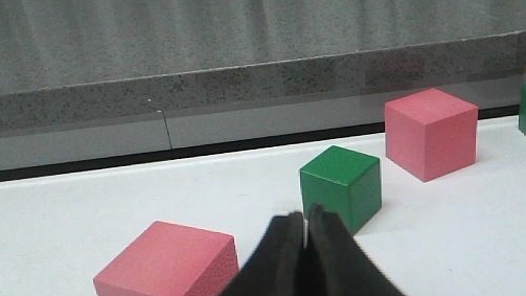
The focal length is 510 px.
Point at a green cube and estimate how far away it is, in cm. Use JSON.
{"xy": [342, 186], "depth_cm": 39.2}
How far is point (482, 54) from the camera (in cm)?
53.3
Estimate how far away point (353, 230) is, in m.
0.414
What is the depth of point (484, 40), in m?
0.526
